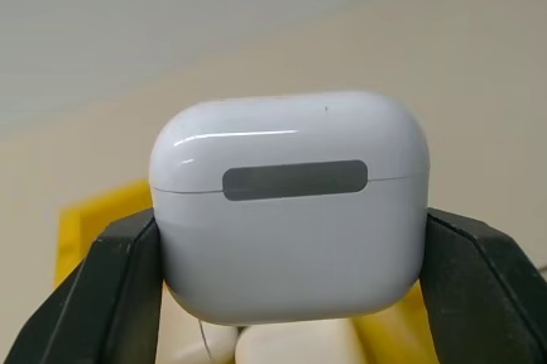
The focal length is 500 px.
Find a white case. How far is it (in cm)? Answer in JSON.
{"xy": [288, 211], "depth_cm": 8.5}
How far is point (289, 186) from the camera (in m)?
0.08
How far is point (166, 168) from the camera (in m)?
0.08
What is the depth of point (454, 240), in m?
0.08
